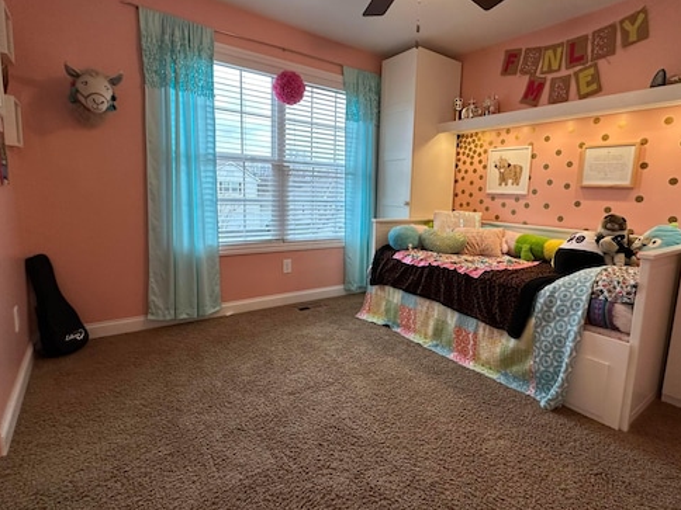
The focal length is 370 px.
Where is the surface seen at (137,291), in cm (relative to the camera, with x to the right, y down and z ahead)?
(-143, 26, 282)

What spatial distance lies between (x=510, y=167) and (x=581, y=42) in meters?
1.02

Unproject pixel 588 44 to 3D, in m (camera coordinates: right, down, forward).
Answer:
(1.81, -1.54, 2.50)

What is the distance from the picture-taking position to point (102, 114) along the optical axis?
2520mm

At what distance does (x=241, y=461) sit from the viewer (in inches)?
58.6

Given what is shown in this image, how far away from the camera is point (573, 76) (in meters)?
2.61

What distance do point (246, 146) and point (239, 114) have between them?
251mm

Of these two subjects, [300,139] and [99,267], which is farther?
[300,139]

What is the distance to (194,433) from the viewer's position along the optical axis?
1.67 metres

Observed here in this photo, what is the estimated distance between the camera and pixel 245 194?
3163 mm

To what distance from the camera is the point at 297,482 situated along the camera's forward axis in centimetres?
137

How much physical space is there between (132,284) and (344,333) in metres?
1.54

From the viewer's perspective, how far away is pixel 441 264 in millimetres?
2510

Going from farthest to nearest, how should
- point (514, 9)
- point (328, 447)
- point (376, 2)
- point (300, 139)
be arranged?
point (300, 139), point (514, 9), point (376, 2), point (328, 447)

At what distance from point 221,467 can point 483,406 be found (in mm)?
1205

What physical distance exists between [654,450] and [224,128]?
3.23 metres

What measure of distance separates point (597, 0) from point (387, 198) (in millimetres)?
2166

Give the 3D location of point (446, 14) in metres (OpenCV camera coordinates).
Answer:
(0.80, -1.80, 2.66)

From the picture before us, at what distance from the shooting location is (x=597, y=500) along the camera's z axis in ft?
4.02

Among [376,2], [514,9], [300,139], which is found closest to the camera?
[376,2]

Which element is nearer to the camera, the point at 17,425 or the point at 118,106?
the point at 17,425

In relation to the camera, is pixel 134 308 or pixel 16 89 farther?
pixel 134 308

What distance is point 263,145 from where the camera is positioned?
10.4ft
